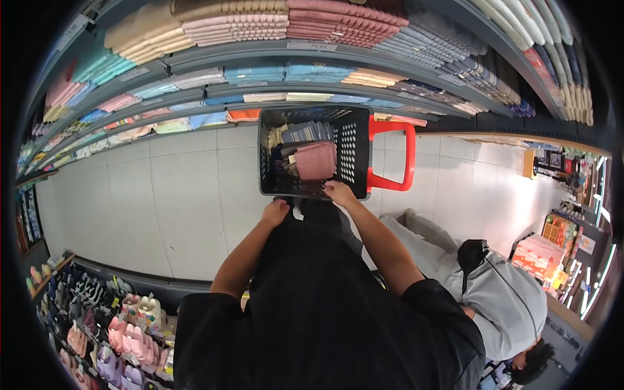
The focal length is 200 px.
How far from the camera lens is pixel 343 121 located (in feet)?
3.271

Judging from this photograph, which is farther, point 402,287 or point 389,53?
point 389,53

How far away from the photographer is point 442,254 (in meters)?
0.881

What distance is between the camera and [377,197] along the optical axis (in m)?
1.631

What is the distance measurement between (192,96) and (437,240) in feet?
5.139

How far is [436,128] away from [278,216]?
1201mm

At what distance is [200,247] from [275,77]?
148.7cm

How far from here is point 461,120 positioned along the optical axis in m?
0.891

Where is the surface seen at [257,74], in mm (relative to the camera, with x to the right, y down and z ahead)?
(-187, -378, 497)

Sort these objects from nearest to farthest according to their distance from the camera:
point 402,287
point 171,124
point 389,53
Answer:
point 402,287 → point 389,53 → point 171,124

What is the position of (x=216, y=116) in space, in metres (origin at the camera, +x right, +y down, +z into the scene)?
(-0.602, -0.484, 0.979)

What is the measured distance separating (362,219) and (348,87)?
0.487 m

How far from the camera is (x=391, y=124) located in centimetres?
62.4

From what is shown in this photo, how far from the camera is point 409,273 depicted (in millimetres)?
336

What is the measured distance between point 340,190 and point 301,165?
1.545 feet

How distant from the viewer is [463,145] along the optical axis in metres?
1.815

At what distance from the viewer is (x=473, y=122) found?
798 mm

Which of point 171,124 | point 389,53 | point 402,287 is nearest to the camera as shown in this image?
point 402,287

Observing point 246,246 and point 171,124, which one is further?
point 171,124

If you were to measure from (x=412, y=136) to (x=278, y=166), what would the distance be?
2.560ft

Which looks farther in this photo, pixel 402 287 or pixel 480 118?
pixel 480 118

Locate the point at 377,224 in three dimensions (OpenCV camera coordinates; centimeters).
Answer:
(14.4, 6.2, 48.6)

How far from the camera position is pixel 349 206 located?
0.564 metres
